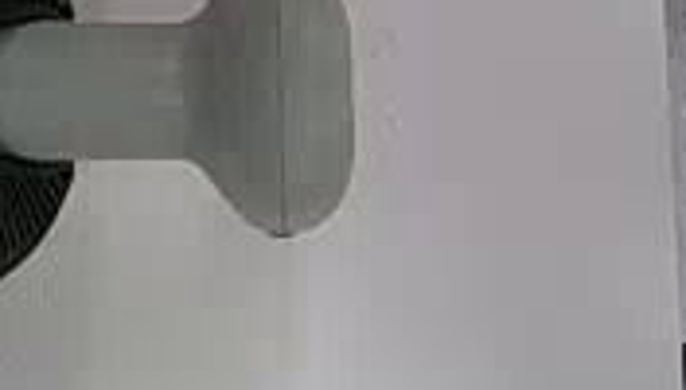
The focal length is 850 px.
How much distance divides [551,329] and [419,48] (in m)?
0.15

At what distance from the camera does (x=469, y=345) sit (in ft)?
1.27

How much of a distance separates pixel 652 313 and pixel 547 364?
91 millimetres

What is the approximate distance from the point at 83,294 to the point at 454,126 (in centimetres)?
18.0

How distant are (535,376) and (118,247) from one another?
22.1 cm

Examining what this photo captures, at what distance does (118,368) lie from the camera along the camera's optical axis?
0.938ft

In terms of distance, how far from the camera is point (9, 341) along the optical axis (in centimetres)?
26.4

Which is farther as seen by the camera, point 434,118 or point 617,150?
point 617,150

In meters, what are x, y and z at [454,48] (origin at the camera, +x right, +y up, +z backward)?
(0.050, 0.067, -0.381)

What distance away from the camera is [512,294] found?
0.40 m

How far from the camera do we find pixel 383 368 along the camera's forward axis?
0.36 meters

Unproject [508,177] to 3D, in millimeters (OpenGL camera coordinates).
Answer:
(78, 9, -404)

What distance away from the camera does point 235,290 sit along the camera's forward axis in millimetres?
313

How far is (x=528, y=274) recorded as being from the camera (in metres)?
0.41

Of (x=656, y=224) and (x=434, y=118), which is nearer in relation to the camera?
(x=434, y=118)

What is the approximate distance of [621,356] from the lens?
0.46 meters

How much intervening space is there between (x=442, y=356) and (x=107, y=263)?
6.29 inches

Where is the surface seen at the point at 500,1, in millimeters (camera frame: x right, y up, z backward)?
(76, 93, -401)

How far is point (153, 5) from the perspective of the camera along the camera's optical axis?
29.1cm

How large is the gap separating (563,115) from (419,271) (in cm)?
12.4
